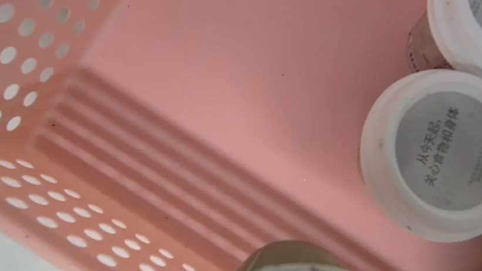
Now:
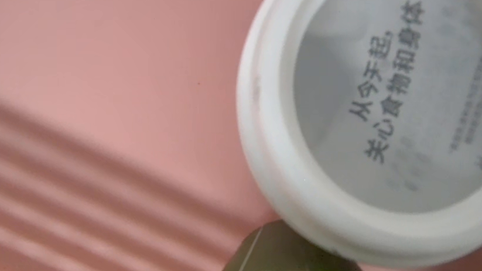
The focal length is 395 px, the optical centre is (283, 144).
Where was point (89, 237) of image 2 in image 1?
[233, 224]
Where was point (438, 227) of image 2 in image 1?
[462, 218]
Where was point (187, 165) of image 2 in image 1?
[298, 185]
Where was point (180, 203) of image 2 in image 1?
[291, 209]
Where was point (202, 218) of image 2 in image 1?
[305, 220]
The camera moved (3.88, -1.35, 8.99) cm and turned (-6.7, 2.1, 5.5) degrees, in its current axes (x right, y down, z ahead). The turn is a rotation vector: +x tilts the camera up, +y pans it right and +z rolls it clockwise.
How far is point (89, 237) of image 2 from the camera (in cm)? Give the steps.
Match in image 1: (233, 224)
Lens distortion: small, but non-square pixels can throw off triangulation
Estimated depth: about 15.1 cm
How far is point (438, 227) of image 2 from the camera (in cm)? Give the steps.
Match in image 1: (462, 218)
Lens distortion: small, but non-square pixels can throw off triangulation
Estimated depth: about 7.9 cm
